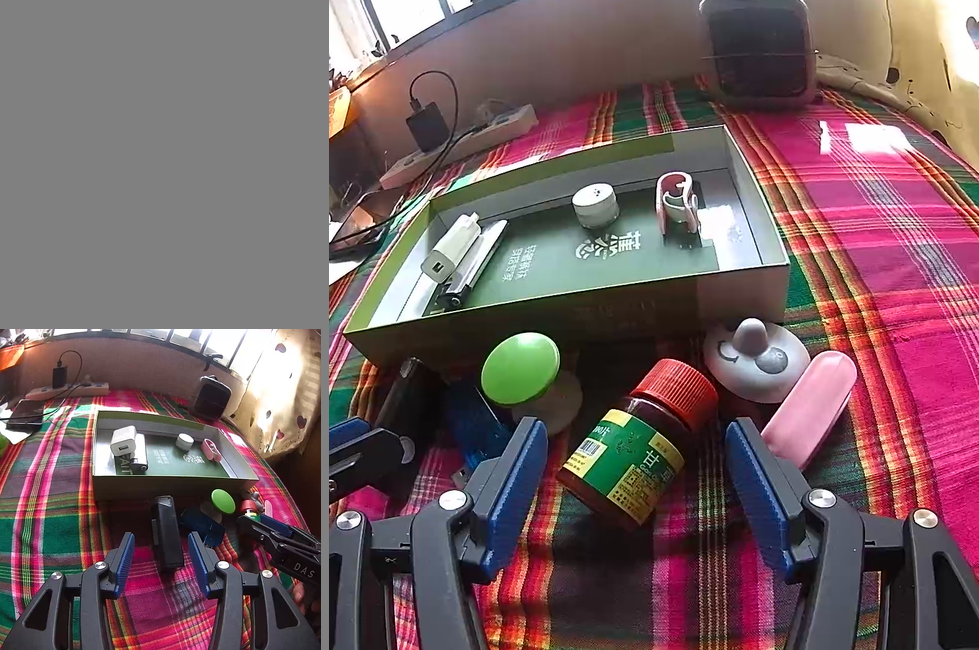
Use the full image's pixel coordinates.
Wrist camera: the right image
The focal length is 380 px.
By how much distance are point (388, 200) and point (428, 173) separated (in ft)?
0.267

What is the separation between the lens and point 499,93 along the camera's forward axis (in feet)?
1.589

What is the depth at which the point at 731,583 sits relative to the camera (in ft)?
0.327

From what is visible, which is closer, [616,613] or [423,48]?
[616,613]

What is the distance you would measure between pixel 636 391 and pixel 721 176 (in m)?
0.182

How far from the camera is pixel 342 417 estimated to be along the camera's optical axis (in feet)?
0.569

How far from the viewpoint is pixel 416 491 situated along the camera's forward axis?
13.6 centimetres

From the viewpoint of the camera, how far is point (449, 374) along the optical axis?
17.8cm

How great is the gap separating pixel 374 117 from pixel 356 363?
598 mm

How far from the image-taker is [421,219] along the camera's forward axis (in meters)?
0.249

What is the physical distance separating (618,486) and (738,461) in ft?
0.118

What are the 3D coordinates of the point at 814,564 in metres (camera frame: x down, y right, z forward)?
(0.047, 0.033, 0.059)

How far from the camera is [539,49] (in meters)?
0.437

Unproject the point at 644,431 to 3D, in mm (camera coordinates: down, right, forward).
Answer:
(33, -3, 112)

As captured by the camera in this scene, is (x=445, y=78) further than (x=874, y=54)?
Yes

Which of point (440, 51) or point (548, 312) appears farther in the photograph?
point (440, 51)

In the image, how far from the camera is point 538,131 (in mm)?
416
